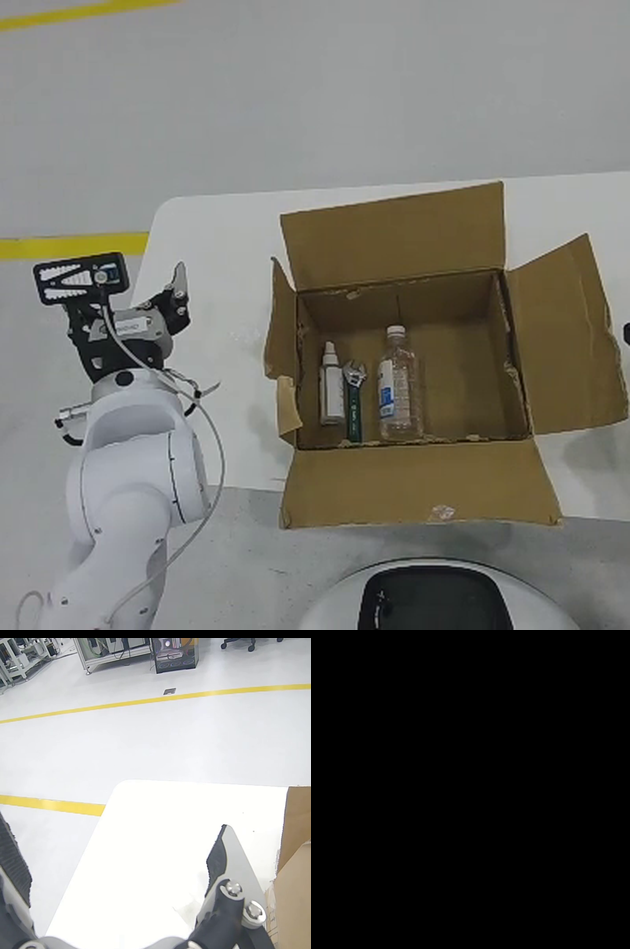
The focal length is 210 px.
Give an estimate of the distance between the box wall at (x=299, y=880) and the spot at (x=23, y=792). -> 194 centimeters.
Give an estimate of the distance between the spot at (x=34, y=694) and the spot at (x=237, y=689). -> 289 centimeters.
Give an estimate of the distance between the spot at (x=270, y=817) and the spot at (x=67, y=808). -> 131 centimeters.
